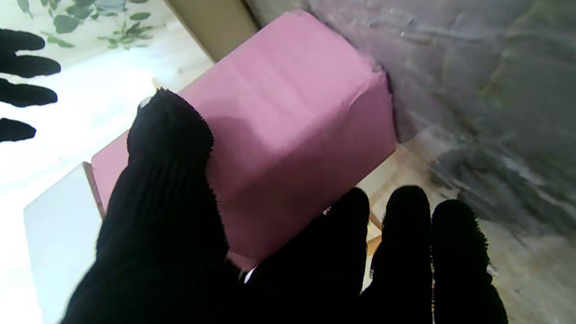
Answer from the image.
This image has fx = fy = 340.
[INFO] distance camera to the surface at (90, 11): 95 cm
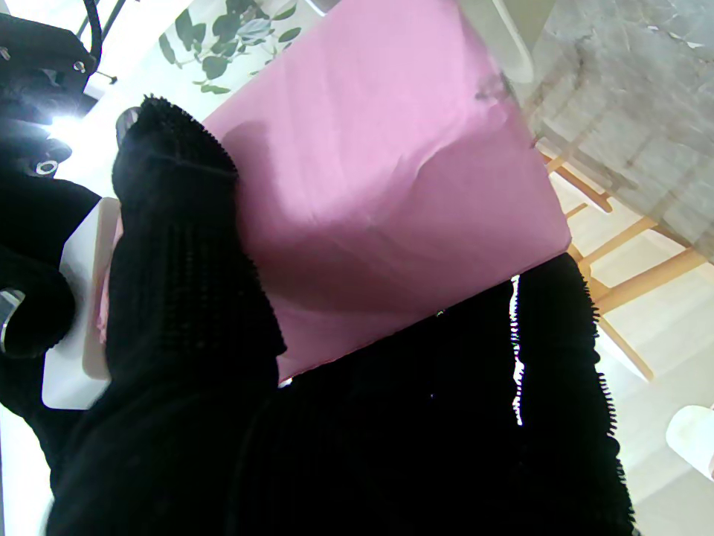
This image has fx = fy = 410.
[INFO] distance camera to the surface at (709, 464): 29 cm
